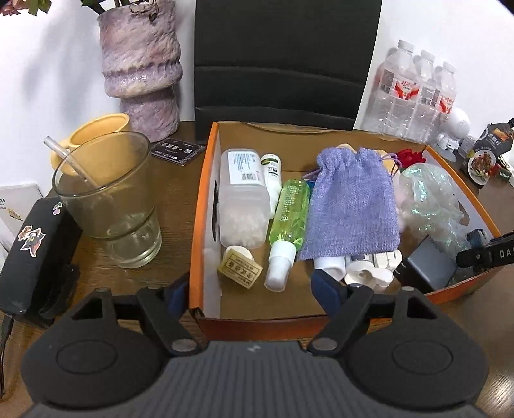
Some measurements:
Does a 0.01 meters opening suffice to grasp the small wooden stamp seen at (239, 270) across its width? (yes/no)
No
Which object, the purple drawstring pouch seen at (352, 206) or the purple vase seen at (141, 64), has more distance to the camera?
purple vase
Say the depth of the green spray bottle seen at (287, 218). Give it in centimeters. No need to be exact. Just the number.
23
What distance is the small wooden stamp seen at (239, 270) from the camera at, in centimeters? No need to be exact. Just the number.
19
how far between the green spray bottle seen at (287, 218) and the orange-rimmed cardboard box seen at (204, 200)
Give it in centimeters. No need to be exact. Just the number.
9
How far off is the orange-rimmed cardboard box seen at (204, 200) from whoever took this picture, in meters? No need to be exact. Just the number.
0.17
